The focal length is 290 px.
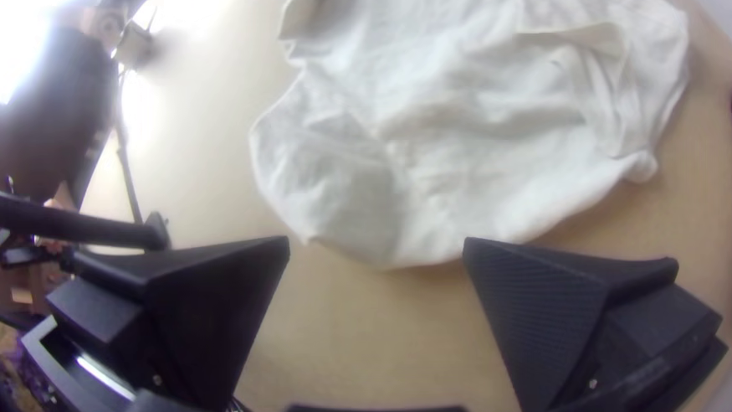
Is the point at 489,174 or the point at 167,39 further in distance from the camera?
the point at 167,39

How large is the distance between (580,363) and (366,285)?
0.503ft

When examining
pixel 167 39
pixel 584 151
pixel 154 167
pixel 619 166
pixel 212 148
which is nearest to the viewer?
pixel 619 166

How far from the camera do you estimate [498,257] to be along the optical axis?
0.085 meters

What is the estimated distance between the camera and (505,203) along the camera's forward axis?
0.549 ft

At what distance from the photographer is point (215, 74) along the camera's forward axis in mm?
259

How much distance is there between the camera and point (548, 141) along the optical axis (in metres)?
0.165

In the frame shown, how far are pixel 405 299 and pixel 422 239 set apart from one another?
0.045m

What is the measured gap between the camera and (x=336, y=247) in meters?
0.161

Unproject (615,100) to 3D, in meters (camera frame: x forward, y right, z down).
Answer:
(0.145, 0.189, -0.073)

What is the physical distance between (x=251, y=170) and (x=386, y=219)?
12.6 cm

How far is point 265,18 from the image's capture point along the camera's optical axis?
250 mm

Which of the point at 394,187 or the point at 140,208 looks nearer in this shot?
the point at 394,187

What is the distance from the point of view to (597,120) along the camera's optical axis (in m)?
0.152

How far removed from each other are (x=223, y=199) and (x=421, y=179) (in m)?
0.168

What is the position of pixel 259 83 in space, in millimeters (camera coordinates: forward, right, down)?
(237, -101, -111)

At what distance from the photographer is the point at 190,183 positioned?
24.7 centimetres

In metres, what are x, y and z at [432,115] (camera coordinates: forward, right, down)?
(0.176, 0.043, -0.058)

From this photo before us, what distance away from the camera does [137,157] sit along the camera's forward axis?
0.939ft

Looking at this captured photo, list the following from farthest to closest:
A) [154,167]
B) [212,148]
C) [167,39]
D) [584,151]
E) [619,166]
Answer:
[167,39] → [154,167] → [212,148] → [584,151] → [619,166]

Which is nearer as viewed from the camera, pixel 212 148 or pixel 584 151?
pixel 584 151

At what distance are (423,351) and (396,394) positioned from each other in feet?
0.138

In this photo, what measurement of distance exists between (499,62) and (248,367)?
32.1 centimetres
